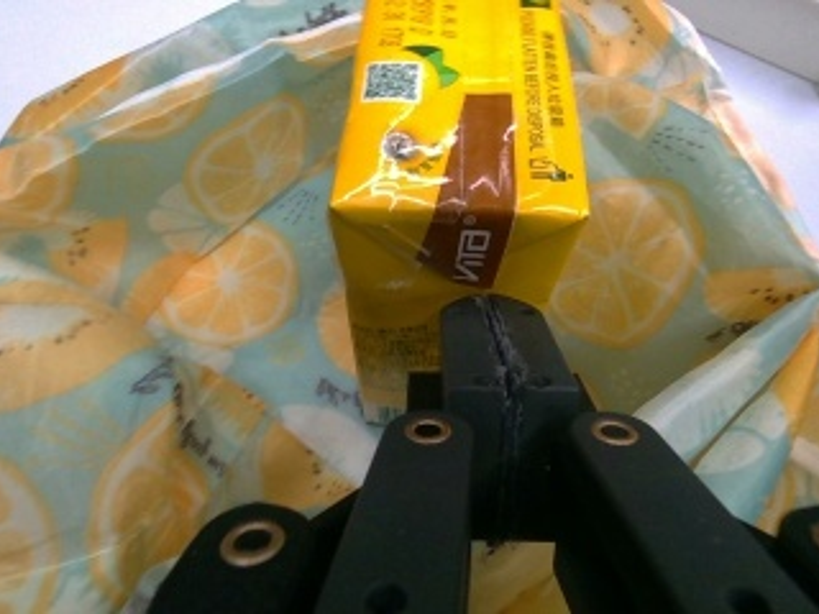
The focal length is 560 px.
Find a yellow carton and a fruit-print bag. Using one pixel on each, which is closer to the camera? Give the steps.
Yellow carton: at (459, 193), depth ≈ 8.4 cm
Fruit-print bag: at (126, 397), depth ≈ 12.1 cm
Depths: 8.4 < 12.1
Closer to the camera: yellow carton
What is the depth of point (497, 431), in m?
0.078
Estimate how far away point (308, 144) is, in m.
0.197
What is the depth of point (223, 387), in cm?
16.5
